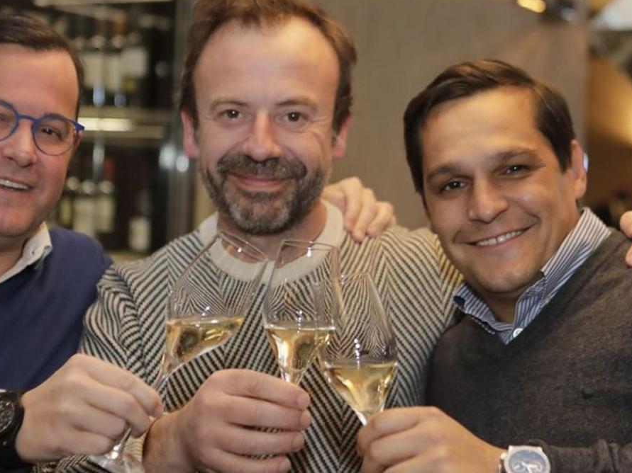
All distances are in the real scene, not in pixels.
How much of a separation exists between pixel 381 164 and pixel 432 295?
1.64 meters

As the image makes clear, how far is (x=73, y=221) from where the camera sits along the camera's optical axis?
407 cm

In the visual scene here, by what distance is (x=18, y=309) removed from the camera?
2.07 meters

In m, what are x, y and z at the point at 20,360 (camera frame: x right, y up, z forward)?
(-0.59, -0.25, 2.02)

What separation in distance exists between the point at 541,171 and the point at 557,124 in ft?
0.37

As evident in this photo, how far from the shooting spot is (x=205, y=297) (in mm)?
1510

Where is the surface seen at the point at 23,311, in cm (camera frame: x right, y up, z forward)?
(-60, -16, 207)

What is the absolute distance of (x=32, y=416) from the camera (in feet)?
4.87

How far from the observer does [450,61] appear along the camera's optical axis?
391cm

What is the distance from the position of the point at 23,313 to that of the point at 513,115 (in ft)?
3.47

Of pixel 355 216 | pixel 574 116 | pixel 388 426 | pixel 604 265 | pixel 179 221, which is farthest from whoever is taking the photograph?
pixel 574 116

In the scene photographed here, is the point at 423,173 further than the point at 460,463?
Yes

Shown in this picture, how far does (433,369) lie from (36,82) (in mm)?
1010

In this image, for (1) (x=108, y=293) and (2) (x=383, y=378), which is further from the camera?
(1) (x=108, y=293)

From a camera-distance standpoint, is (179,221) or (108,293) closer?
(108,293)

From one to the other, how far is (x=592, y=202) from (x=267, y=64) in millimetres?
6330

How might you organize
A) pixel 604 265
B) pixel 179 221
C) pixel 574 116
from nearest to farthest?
1. pixel 604 265
2. pixel 179 221
3. pixel 574 116

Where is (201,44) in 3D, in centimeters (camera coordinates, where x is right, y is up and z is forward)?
(-25, 42, 223)

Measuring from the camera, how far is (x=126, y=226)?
4.24 m

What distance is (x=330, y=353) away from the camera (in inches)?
56.9

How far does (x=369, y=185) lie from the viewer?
12.2ft

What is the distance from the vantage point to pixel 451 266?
7.24ft

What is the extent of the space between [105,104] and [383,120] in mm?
1190
